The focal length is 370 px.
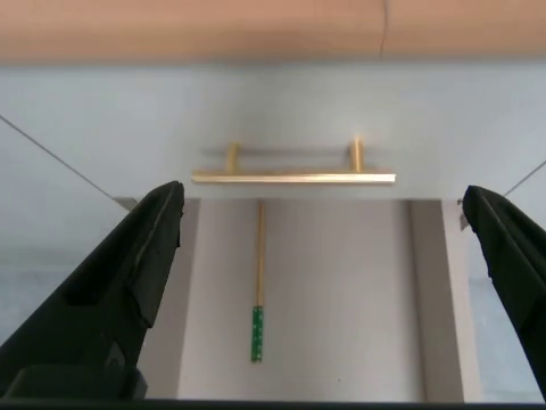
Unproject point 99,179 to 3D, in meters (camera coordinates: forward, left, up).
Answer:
(0.362, 0.162, 0.024)

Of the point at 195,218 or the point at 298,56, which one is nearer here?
the point at 298,56

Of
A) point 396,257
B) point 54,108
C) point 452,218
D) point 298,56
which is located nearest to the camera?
point 298,56

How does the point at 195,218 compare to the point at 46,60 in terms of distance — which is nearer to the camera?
the point at 46,60

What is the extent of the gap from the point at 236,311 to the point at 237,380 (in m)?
0.09

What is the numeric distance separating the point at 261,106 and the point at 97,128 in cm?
12.4

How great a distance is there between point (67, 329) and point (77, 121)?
0.774 ft

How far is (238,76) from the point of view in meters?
0.22

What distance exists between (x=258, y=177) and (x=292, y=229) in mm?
270

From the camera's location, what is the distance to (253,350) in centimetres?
50.3

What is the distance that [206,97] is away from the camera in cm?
24.1

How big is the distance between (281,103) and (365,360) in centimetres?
38.1

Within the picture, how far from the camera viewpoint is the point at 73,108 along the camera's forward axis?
10.12 inches

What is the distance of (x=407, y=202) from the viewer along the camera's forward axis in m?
0.54

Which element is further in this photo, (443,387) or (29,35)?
(443,387)

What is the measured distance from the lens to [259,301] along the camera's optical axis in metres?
0.52

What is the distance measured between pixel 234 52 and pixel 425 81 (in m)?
0.12

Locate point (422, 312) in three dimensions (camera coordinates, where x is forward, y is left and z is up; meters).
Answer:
(0.477, -0.197, -0.141)

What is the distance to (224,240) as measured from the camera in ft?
1.82

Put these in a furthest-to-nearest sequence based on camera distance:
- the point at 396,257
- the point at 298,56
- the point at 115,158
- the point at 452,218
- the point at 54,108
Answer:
the point at 396,257 > the point at 452,218 > the point at 115,158 > the point at 54,108 > the point at 298,56

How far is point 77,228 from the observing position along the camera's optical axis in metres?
0.52

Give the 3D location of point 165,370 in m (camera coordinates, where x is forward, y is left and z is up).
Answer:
(0.461, 0.129, -0.201)

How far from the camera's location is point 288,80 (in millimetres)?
223
